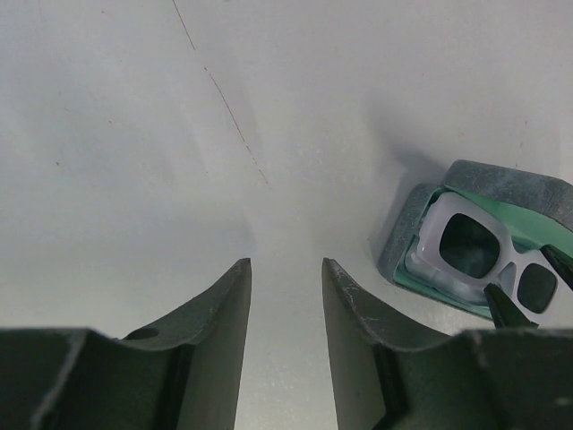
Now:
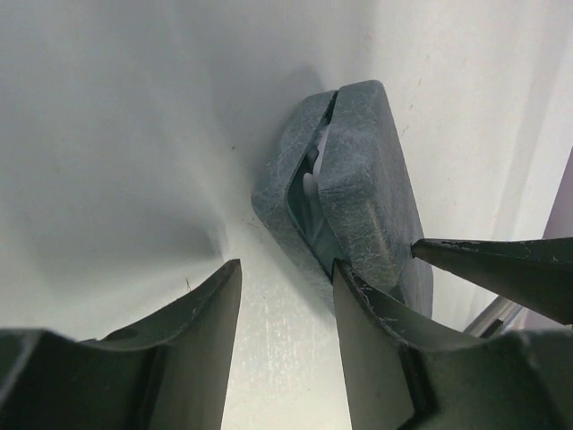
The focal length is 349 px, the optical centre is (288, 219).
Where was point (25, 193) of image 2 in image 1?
[266, 281]
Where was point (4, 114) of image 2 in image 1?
[256, 245]
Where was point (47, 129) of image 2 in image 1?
[274, 247]
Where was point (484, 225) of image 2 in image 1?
out of view
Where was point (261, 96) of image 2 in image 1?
[386, 195]
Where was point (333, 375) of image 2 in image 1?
hidden
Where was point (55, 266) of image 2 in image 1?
[280, 316]
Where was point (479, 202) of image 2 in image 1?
out of view
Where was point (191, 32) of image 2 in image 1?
[338, 175]
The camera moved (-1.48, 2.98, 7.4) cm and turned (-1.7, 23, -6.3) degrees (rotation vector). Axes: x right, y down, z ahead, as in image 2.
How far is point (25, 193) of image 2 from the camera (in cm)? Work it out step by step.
Match in image 1: (266, 281)
Lens distortion: small
With the camera's turn undone = (266, 281) rotated by (1.7, -23, 6.3) degrees = (107, 266)
Parallax in x = 107 - 25 = 82 px
Pixels from centre = 107 - 288 = -181 px
Depth = (focal length * move right - pixels from centre * move ahead) / parallax = (349 * (-1.48) - (-181) * 7.4) / 82 = (-516.52 - (-1339.4)) / 82 = 822.88 / 82 = 10.0 cm
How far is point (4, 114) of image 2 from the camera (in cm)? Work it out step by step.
Match in image 1: (256, 245)
Lens distortion: small
With the camera's turn undone = (256, 245) rotated by (1.7, -23, 6.3) degrees = (98, 225)
Parallax in y = 225 - 114 = 111 px
Pixels from centre = 225 - 219 = 6 px
Depth = (focal length * move down - pixels from centre * move ahead) / parallax = (349 * 2.98 - 6 * 7.4) / 111 = (1040.02 - 44.4) / 111 = 995.62 / 111 = 9.0 cm
